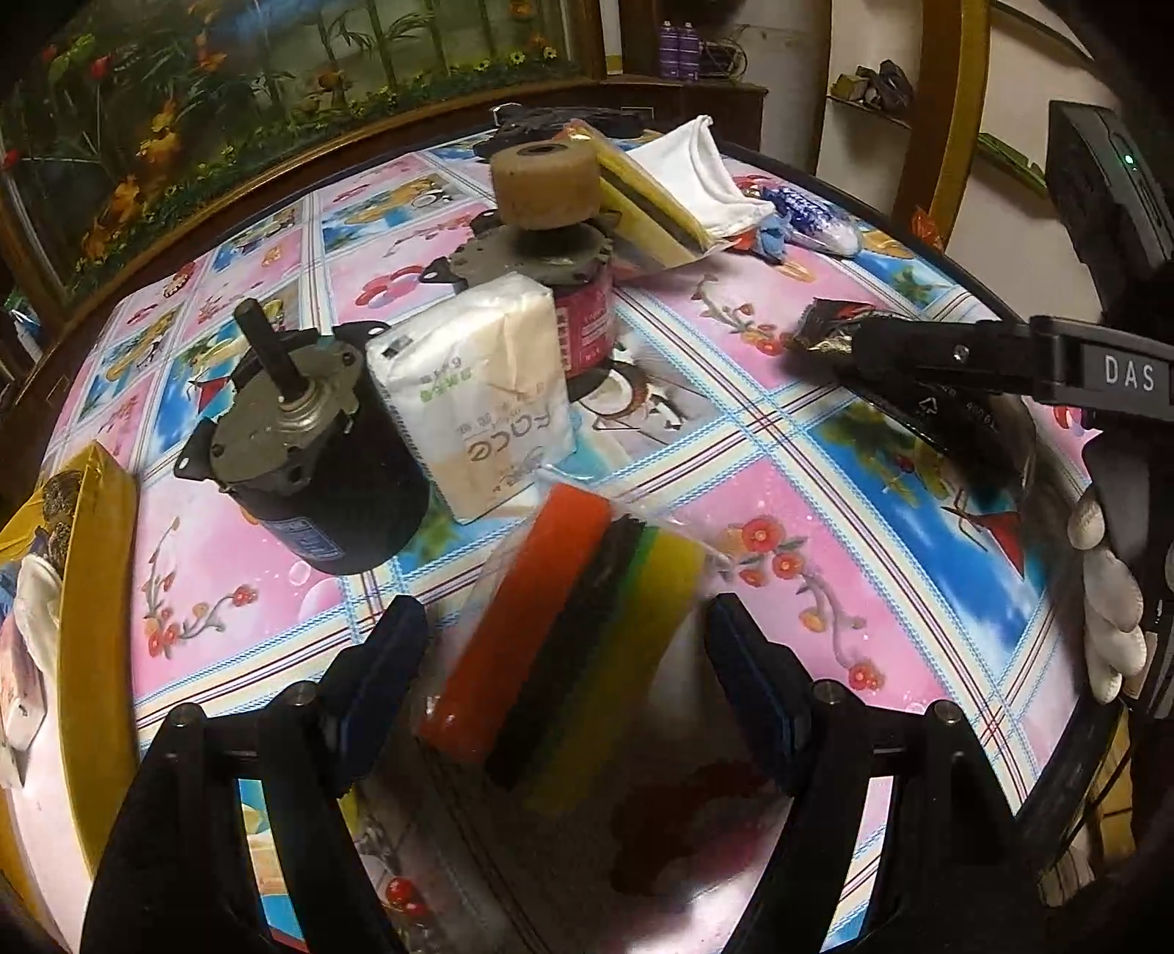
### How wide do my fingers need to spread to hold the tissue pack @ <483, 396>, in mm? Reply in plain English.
For the tissue pack @ <483, 396>, the width is 47 mm.

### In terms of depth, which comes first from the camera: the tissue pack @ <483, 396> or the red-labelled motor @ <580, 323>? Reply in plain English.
Out of the tissue pack @ <483, 396> and the red-labelled motor @ <580, 323>, closest to the camera is the tissue pack.

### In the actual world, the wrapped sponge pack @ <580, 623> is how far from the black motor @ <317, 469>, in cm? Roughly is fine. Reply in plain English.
From the wrapped sponge pack @ <580, 623> to the black motor @ <317, 469> it is 7 cm.

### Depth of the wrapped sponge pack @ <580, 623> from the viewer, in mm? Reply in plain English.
Measured from the camera, the wrapped sponge pack @ <580, 623> is 106 mm away.

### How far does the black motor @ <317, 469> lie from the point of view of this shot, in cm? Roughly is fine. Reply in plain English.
The estimated depth of the black motor @ <317, 469> from the camera is 10 cm.

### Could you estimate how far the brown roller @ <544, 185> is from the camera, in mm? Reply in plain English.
From the viewpoint of this photo, the brown roller @ <544, 185> is 107 mm away.

